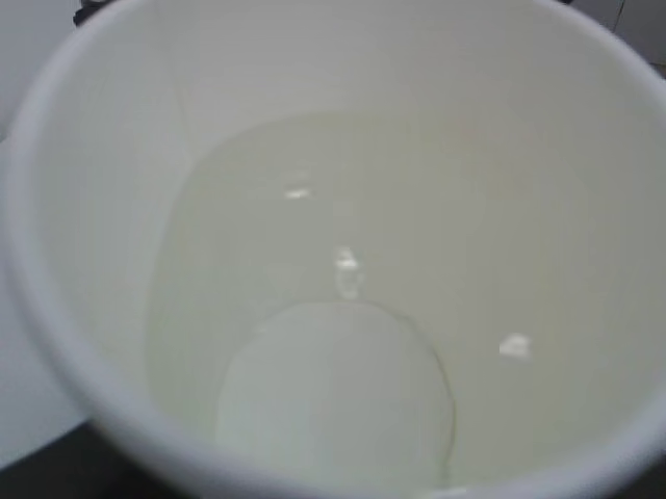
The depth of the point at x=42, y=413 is 0.27 m.
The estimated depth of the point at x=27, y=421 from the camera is 0.27 m.
